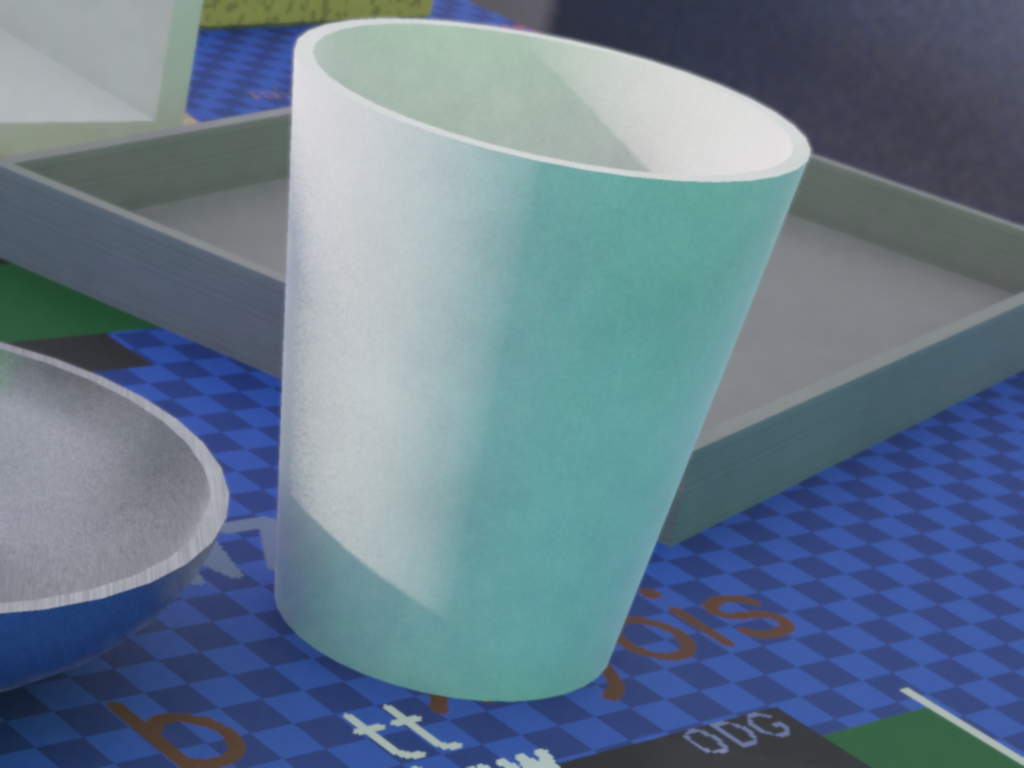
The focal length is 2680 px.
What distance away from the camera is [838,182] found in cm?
77.2

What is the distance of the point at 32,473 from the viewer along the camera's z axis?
47.5 cm

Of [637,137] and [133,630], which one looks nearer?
[133,630]

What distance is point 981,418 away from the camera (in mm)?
652

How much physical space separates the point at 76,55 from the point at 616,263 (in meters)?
0.356

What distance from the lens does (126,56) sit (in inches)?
28.41

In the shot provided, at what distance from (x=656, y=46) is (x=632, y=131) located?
23.98 inches

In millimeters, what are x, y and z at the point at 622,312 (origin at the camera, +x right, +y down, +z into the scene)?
(18, -11, 426)

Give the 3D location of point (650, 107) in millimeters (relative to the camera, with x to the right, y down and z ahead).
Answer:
(25, -50, 489)

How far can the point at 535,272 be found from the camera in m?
0.419

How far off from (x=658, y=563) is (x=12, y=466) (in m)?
0.130

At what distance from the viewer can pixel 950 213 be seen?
75.5 centimetres

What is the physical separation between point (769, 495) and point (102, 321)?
152 millimetres

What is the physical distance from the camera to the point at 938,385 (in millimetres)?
643

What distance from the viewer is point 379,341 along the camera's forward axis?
43.3 cm

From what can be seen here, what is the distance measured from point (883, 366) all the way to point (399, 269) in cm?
20.7

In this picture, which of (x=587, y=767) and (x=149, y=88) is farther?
(x=149, y=88)

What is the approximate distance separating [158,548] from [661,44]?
26.50 inches

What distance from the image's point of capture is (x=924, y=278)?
0.747 meters

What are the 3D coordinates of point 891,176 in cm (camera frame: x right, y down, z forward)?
(14.3, -7.8, 100.9)

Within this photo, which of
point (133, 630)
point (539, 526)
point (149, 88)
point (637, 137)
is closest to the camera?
point (133, 630)

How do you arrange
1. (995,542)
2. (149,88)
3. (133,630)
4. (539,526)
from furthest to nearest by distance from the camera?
1. (149,88)
2. (995,542)
3. (539,526)
4. (133,630)
